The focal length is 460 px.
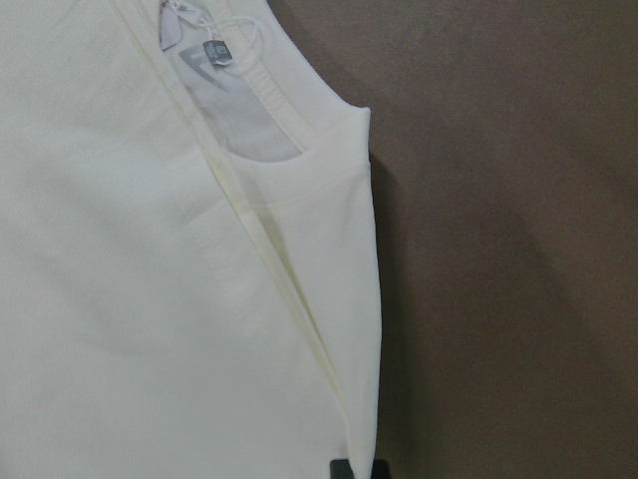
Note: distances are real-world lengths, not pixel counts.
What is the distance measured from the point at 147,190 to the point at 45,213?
70 millimetres

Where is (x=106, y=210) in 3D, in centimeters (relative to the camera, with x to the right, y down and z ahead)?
(-11.6, -1.5, 25.0)

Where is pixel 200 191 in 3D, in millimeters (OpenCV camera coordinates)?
(-60, -24, 232)

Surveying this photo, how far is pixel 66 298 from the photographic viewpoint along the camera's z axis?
0.254 metres

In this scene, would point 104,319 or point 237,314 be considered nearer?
point 237,314

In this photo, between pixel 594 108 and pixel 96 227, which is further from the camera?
pixel 96 227

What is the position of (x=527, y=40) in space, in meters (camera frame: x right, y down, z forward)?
(0.085, -0.081, 0.189)

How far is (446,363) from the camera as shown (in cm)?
18.9

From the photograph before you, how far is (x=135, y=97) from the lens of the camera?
250 millimetres

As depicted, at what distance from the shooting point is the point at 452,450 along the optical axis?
186 millimetres

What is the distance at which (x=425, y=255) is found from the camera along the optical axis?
0.642ft

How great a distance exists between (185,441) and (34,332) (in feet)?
0.372

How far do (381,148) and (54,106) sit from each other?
196mm

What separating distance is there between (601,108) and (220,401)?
0.675 feet

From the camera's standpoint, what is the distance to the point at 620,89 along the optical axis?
6.97 inches

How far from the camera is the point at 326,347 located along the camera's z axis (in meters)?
0.186

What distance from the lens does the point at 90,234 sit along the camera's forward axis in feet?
0.826

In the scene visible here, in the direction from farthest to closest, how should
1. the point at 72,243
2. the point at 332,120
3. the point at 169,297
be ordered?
the point at 72,243 → the point at 169,297 → the point at 332,120

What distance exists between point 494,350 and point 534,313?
0.021 meters

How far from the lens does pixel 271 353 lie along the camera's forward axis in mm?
205

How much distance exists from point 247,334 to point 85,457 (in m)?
0.119

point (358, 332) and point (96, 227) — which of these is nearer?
point (358, 332)

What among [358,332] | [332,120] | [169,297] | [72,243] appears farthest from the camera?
[72,243]
